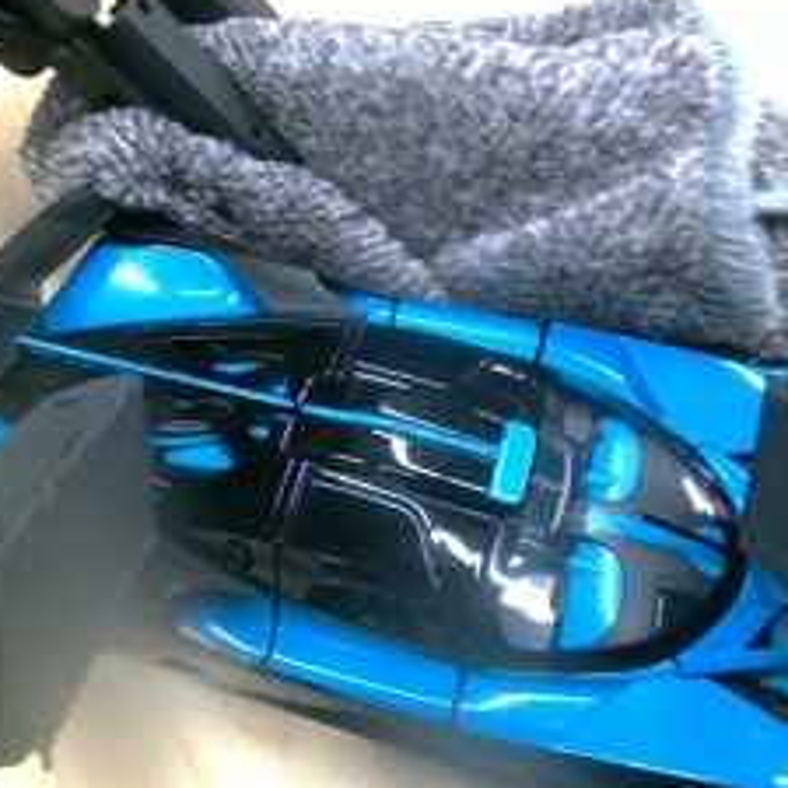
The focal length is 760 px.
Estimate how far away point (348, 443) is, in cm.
9.9
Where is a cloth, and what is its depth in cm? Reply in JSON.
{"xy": [555, 173], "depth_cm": 11.8}
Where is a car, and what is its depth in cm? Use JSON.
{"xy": [450, 569], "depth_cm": 9.4}
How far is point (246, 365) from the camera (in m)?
0.111
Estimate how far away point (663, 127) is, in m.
0.109
